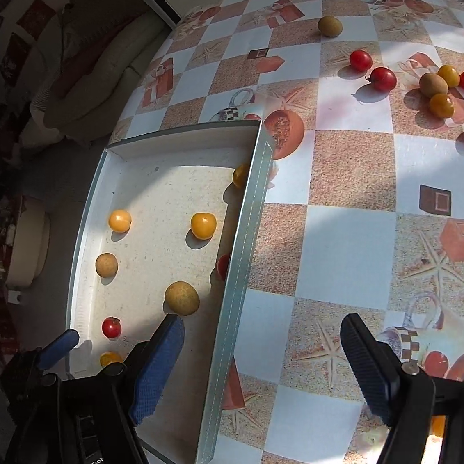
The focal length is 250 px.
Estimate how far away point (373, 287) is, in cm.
15.2
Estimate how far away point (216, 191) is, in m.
0.208
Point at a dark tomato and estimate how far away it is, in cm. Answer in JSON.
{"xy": [360, 60], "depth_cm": 16.3}
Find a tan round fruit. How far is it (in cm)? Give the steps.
Position in the image: (182, 298)
Edges: (170, 285), (194, 312)
Size in the image = sqrt((194 - 170)**2 + (312 - 285)**2) = 36 px
True size ~ 2.7 cm
Depth = focal length * true size / size in the image = 250 * 2.7 / 36 = 18.8 cm
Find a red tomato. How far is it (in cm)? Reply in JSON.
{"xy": [111, 328], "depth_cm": 21.1}
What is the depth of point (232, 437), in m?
0.170
